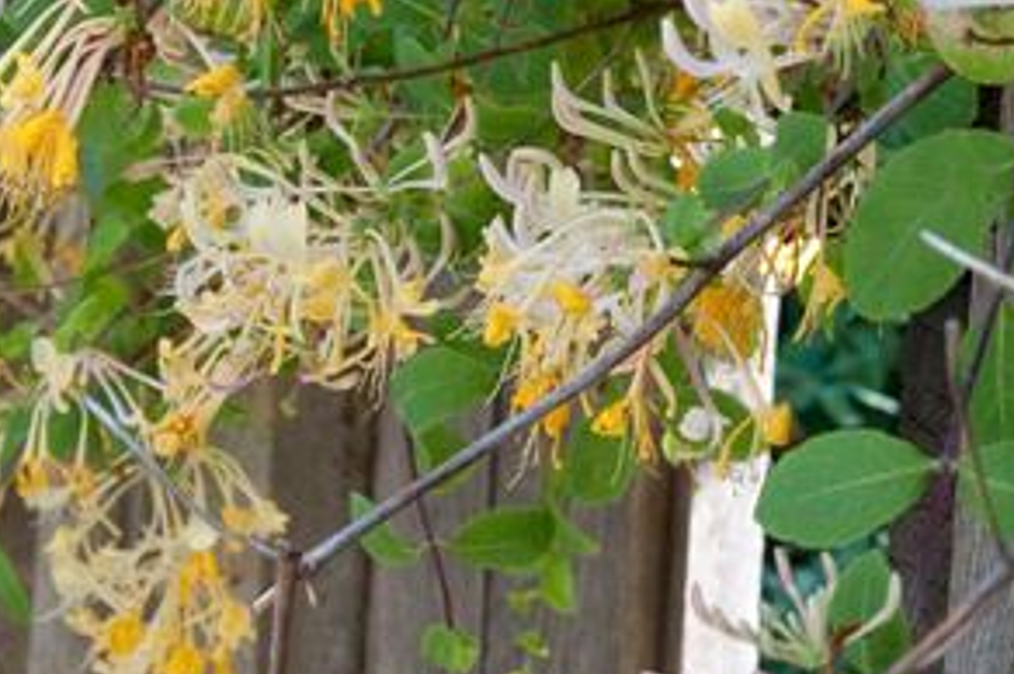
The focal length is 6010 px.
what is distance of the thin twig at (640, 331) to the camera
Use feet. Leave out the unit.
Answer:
4.1
